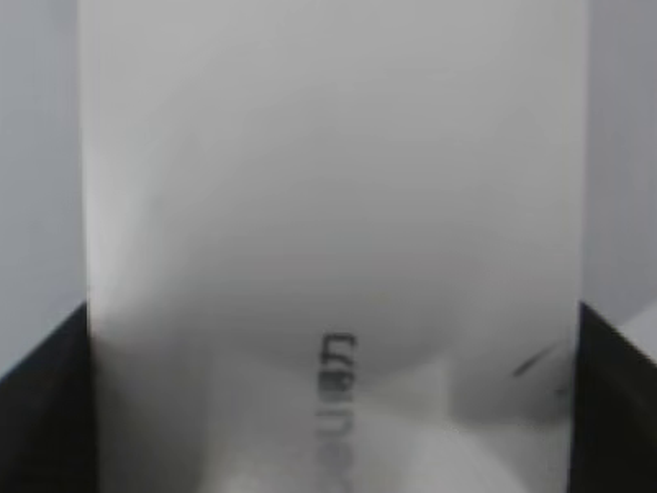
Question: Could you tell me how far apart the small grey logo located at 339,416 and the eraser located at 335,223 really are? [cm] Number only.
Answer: 2.4

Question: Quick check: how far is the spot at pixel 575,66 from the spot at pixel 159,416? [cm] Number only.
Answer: 6.7

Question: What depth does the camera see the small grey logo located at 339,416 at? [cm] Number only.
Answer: 10.2

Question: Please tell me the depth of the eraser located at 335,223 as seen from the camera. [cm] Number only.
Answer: 9.7

